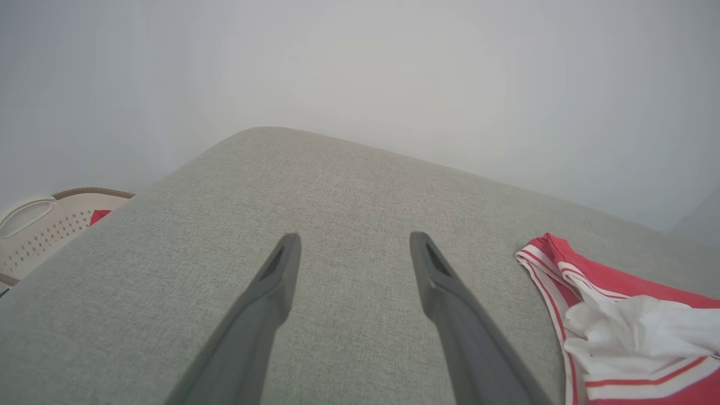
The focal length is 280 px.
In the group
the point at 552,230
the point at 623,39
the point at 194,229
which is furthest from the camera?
the point at 623,39

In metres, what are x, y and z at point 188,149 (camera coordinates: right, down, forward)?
(-0.486, -0.132, 0.782)

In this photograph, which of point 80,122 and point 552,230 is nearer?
point 552,230

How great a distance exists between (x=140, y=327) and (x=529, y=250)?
34.4 cm

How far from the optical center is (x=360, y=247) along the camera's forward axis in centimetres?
26.8

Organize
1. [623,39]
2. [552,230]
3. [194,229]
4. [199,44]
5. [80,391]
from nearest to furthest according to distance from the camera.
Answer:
[80,391]
[194,229]
[552,230]
[623,39]
[199,44]

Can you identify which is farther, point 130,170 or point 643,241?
point 130,170

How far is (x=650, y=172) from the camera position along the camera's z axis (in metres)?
0.586

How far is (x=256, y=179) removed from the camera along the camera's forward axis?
335mm

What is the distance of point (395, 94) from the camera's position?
59.1 centimetres

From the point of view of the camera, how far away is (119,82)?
1.950 feet

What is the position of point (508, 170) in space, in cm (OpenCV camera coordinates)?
(35.4, -6.0, 64.0)

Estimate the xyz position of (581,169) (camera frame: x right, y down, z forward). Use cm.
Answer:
(51.0, -6.1, 61.0)

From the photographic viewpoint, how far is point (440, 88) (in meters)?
0.569

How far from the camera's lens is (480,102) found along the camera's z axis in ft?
1.873

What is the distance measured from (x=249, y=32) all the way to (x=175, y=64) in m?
0.220

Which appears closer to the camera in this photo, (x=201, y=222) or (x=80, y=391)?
(x=80, y=391)

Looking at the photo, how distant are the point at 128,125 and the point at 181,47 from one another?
0.233 metres

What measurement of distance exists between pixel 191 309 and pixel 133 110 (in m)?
0.684

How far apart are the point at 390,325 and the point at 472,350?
0.163 meters

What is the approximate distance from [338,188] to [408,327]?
0.181 metres

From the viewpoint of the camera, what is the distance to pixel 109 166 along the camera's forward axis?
25.21 inches

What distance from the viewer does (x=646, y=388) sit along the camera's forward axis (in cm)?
17.0
